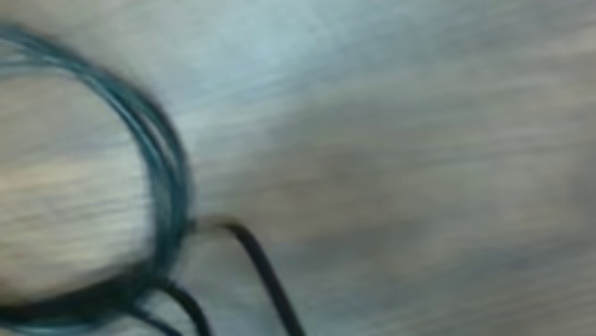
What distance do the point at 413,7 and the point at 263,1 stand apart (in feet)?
0.178

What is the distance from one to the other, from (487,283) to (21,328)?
183 millimetres

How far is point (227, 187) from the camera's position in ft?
0.914

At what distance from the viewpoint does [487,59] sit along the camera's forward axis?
273 millimetres

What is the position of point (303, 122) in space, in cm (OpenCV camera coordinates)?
(0.1, -1.7, 27.6)

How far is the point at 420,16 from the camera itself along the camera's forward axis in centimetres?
27.2

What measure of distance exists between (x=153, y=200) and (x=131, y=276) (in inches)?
1.26

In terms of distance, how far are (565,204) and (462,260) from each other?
41 millimetres

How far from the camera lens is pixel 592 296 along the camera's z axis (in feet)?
0.922

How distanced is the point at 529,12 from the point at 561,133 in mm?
45

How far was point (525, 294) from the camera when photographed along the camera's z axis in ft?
0.923

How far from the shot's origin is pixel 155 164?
278mm

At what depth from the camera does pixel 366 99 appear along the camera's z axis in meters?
0.275

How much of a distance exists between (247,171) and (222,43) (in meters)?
0.049

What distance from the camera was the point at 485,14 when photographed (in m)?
0.272

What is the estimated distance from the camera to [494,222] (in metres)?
0.279

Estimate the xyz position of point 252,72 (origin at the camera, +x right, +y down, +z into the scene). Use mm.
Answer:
(-18, -36, 274)

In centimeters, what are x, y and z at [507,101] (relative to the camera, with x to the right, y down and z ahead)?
(7.4, -2.4, 27.5)
